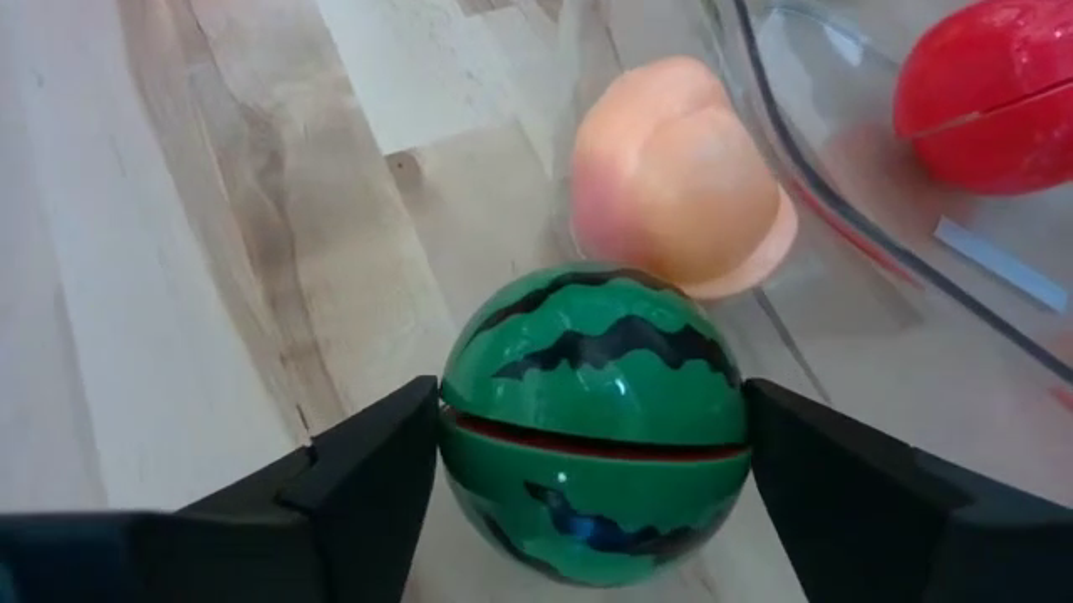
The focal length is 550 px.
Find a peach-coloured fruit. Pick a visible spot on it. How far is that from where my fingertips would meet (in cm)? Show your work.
Where the fingertips would meet: at (591, 401), depth ≈ 11.0 cm
Peach-coloured fruit: at (678, 176), depth ≈ 11.9 cm
Ahead = object depth - fingertip depth = 11.9 - 11.0 = 0.9 cm
Right of the fingertips ≈ 2.0 cm
Down from the fingertips ≈ -4.8 cm
Straight-line distance = sqrt(ahead^2 + right^2 + down^2) = sqrt(0.9^2 + 2.0^2 + (-4.8)^2) = 5.3 cm
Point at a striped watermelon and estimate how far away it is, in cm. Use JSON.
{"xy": [594, 424], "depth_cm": 8.7}
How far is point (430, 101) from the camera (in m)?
0.172
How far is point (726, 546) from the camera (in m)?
0.135
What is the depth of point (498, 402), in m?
0.092
